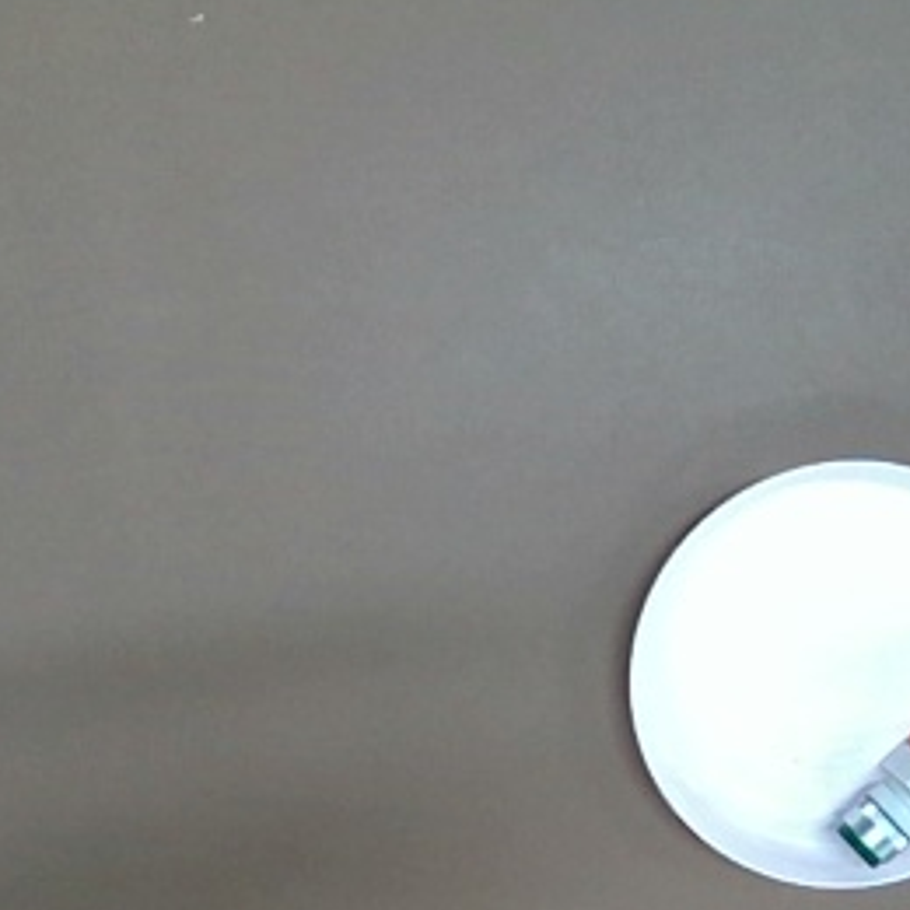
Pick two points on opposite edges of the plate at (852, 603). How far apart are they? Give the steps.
True size ≈ 18.3 cm
Edge pixels: (848, 463), (848, 887)
Apparent size = 887 − 463 = 424 px
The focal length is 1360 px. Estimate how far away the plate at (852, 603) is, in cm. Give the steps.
Depth = focal length × true size / apparent size = 1360 × 18.3 / 424 = 58.7 cm
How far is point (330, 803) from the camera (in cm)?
61.0
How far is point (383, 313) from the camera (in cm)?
57.9
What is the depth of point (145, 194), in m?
0.576
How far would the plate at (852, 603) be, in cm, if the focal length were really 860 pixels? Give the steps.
Depth = focal length × true size / apparent size = 860 × 18.3 / 424 = 37.1 cm
